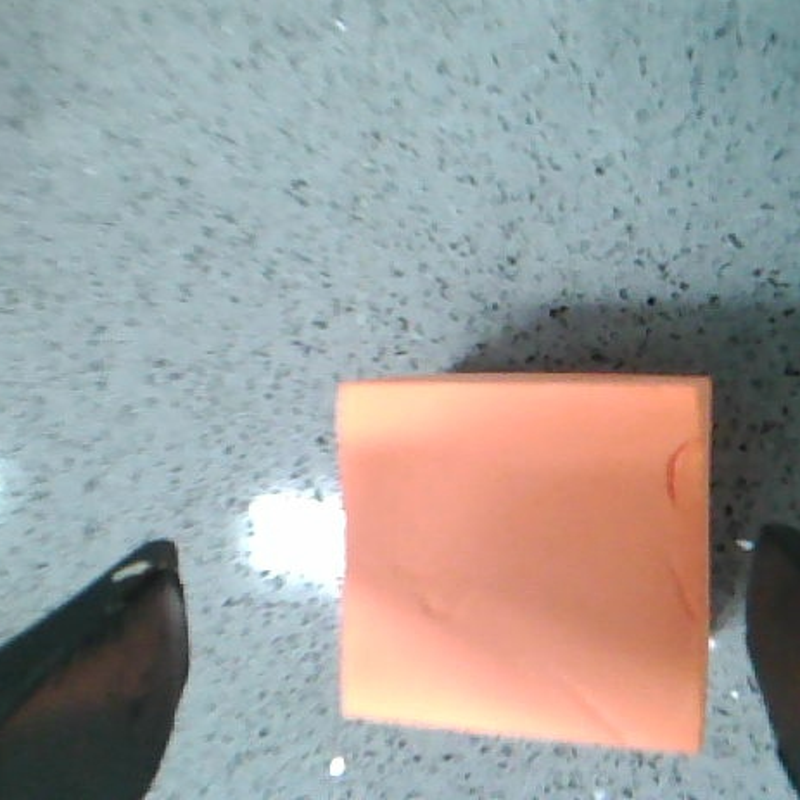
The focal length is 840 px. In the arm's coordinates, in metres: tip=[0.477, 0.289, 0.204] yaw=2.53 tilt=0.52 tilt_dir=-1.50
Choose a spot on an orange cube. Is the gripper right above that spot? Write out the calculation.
Orange cube: at (526, 588)
Going straight down, the gripper lands at: (491, 590)
Error right in the picture ≈ 0.004 m
Error up in the picture ≈ 0.001 m
Picture right, in the arm's axes = (cos(yaw), sin(yaw)) = (cos(2.53), sin(2.53)) = (-0.819, 0.574)
Picture up, in the arm's axes = (-sin(yaw), cos(yaw)) = (-0.574, -0.819)
Move = error right * picture right + error up * picture up = 0.004 * (-0.819, 0.574) + 0.001 * (-0.574, -0.819) = (-0.004, 0.001) m
Goal = tip + move = (0.477, 0.289) + (-0.004, 0.001) = (0.473, 0.290) m
Distance to move = sqrt((-0.004)^2 + 0.001^2) = 0.004 m
Lined up (within 0.02 m)? 0.004 < 0.02, so yes
